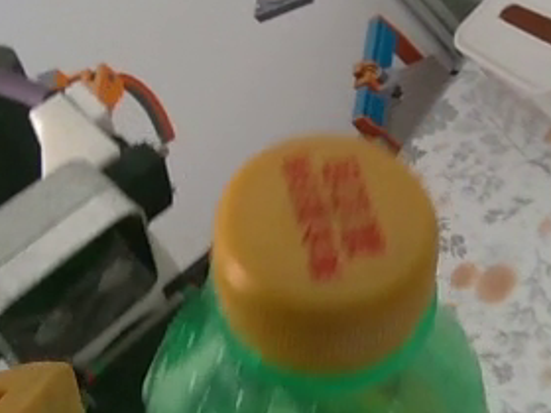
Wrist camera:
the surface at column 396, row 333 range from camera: 9.9cm.
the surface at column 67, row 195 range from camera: 18.7cm.
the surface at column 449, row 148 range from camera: 84.4cm.
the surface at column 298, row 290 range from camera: 9.2cm.
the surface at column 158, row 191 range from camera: 19.9cm.
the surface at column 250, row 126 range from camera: 88.9cm.
